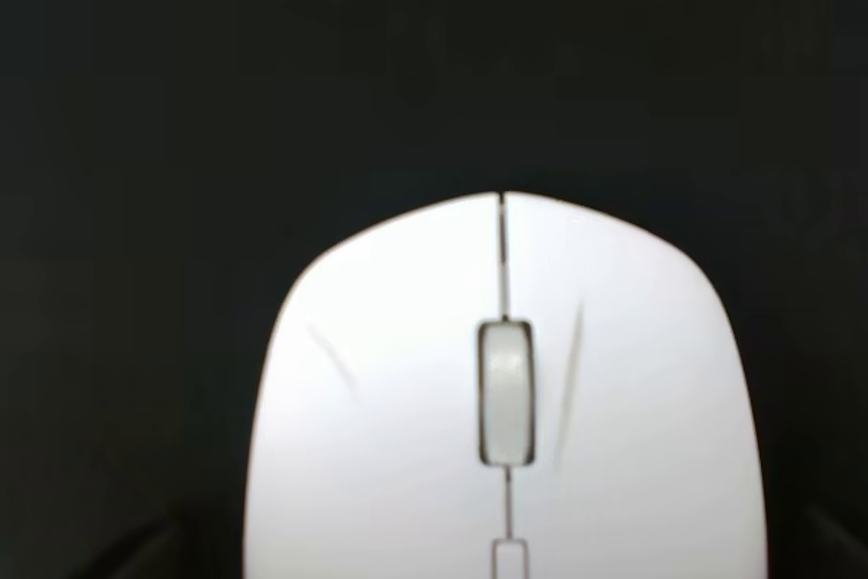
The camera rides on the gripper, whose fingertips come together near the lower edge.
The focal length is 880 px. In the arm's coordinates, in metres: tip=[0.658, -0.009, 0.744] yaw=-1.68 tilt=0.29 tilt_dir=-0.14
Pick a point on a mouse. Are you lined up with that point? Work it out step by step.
Mouse: pixel (507, 462)
Spot straight below the gripper: (484, 550)
Gap right in the picture ≈ 0.001 m
Gap up in the picture ≈ 0.017 m
Picture right, in the arm's axes = (cos(yaw), sin(yaw)) = (cos(-1.68), sin(-1.68)) = (-0.109, -0.994)
Picture up, in the arm's axes = (-sin(yaw), cos(yaw)) = (0.994, -0.109)
Move = gap right × picture right + gap up × picture up = 0.001 × (-0.109, -0.994) + 0.017 × (0.994, -0.109) = (0.017, -0.003) m
Goal = tip + move = (0.658, -0.009) + (0.017, -0.003) = (0.675, -0.012) m
Length of the move = √(0.017² + (-0.003)²) = 0.017 m
Lined up (within 0.02 m)? 0.017 < 0.02, so yes
